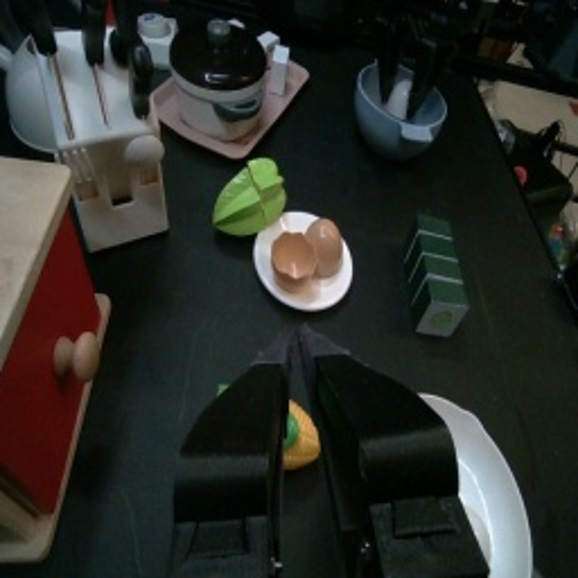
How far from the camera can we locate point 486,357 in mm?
325

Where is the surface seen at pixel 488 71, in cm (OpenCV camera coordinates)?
(36.8, -30.7, 65.0)

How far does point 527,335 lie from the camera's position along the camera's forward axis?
0.346 metres

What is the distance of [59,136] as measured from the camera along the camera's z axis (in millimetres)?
225

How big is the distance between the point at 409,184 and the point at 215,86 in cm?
24.1

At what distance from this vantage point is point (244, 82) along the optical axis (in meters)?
0.368

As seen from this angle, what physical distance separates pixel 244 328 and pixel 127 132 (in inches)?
5.57

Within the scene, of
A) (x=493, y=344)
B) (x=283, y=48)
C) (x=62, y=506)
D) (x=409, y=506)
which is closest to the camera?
(x=409, y=506)

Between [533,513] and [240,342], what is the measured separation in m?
0.245

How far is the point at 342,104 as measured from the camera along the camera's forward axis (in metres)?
0.494

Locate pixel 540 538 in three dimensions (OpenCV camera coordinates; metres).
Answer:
(0.183, 0.135, 0.256)

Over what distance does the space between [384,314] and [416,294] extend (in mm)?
32

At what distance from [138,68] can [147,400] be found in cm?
16.8

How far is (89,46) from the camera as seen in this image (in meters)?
0.223

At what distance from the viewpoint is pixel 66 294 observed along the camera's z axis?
213mm

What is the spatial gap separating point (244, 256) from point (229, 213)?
1.37 inches

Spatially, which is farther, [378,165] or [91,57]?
[378,165]

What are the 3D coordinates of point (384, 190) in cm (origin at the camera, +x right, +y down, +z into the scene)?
(11.2, -9.0, 41.8)

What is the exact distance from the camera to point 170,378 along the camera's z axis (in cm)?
27.1

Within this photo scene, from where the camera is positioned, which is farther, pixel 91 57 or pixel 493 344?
pixel 493 344

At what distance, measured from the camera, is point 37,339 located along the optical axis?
0.184m

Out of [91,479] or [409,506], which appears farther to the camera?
[91,479]

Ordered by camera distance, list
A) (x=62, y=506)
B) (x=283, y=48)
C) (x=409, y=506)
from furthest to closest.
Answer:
(x=283, y=48)
(x=62, y=506)
(x=409, y=506)
